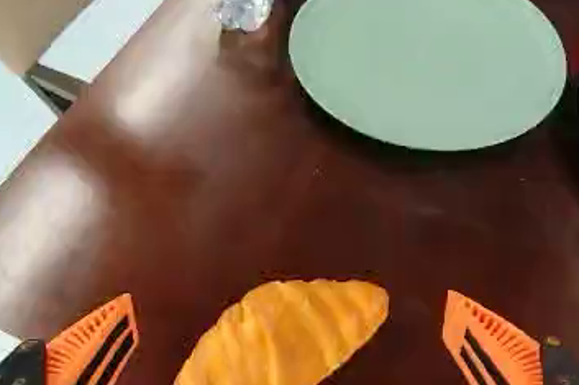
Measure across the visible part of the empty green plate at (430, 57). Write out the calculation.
Actual size ≈ 25.5 cm
Edges: (291, 57), (565, 57)
Size in the image = 565 - 291 = 274 px
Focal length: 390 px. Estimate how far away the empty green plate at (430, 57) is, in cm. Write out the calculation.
Depth = focal length × actual size / size in the image = 390 × 25.5 / 274 = 36.3 cm
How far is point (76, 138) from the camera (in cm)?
35.0
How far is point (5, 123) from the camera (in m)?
1.27
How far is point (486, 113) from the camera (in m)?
0.35
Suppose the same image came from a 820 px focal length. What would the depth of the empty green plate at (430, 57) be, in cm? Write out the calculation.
Depth = focal length × actual size / size in the image = 820 × 25.5 / 274 = 76.3 cm
